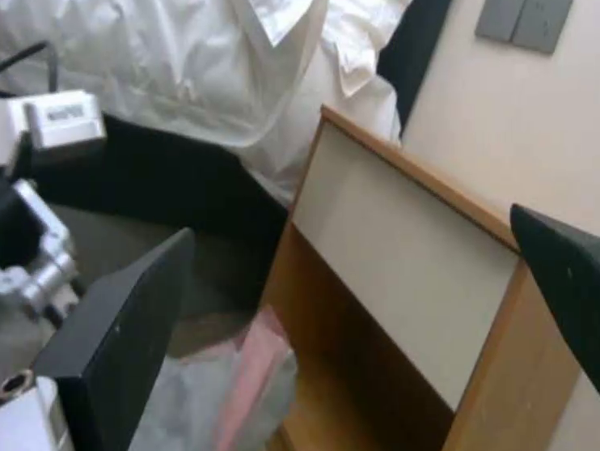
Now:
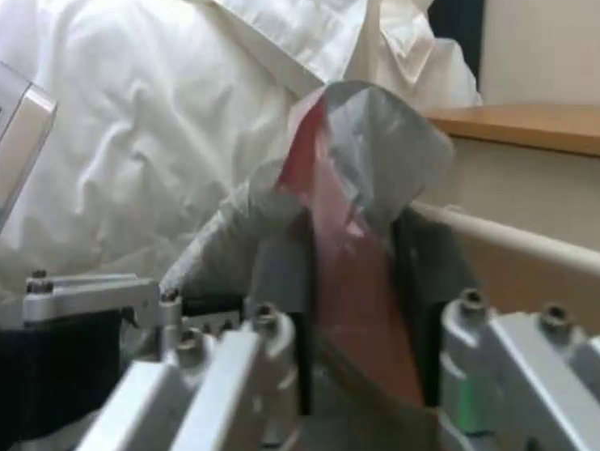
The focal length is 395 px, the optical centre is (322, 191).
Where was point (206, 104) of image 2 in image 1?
[181, 3]
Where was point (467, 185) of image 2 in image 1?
[352, 178]
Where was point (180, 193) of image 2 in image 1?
[140, 53]
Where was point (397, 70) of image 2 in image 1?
[338, 77]
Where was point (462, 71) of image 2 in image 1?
[391, 114]
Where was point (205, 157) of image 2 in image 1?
[167, 40]
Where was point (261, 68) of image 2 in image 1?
[230, 4]
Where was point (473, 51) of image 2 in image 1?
[406, 105]
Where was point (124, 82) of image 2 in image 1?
out of view
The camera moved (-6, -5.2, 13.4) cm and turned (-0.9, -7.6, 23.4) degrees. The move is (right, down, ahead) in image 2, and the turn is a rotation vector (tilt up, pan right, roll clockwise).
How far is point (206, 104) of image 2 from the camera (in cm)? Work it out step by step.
Match in image 1: (181, 3)
Lens distortion: small, but non-square pixels can throw off triangulation
Depth ≈ 41.1 cm
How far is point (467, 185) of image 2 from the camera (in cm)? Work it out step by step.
Match in image 1: (352, 178)
Lens distortion: small
Corrected for the turn = (352, 178) rotated by (0.9, 7.6, -23.4) degrees = (395, 150)
Parallax in x = 395 - 467 = -72 px
Pixels from centre = 395 - 322 = 73 px
Depth = (focal length × move right - pixels from centre × move ahead) / parallax = (395 × (-6) - 73 × 13.4) / (-72) = (-2370 - 978.2) / (-72) = -3348.2 / (-72) = 46.5 cm
